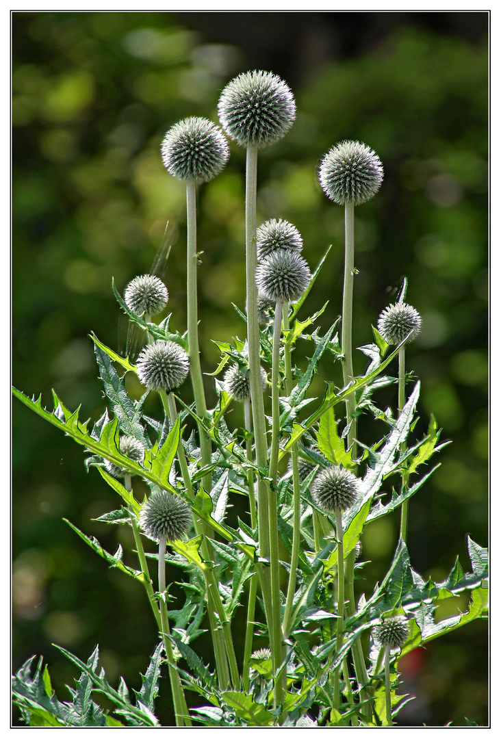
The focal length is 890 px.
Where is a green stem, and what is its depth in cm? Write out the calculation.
Pixel: (257, 376)
Opposite edges: (249, 146), (271, 649)
Apparent size = √((271 - 249)² + (649 - 146)²) = 503 px
Real size ≈ 33.5 cm
Distance from the camera = focal length · real size / apparent size = 890 · 33.5 / 503 = 59.3 cm
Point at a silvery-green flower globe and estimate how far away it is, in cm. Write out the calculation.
Pixel: (257, 109)
Opposite edges: (222, 126), (290, 92)
Apparent size = √((290 - 222)² + (126 - 92)²) = 76 px
Real size ≈ 5.4 cm
Distance from the camera = focal length · real size / apparent size = 890 · 5.4 / 76 = 63.2 cm
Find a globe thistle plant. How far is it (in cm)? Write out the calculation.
Pixel: (390, 642)
Opposite edges: (387, 723), (391, 618)
Apparent size = √((391 - 387)² + (723 - 618)²) = 105 px
Real size ≈ 7.6 cm
Distance from the camera = focal length · real size / apparent size = 890 · 7.6 / 105 = 64.4 cm
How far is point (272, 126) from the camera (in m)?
0.615
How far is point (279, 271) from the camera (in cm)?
63.4
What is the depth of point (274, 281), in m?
0.635
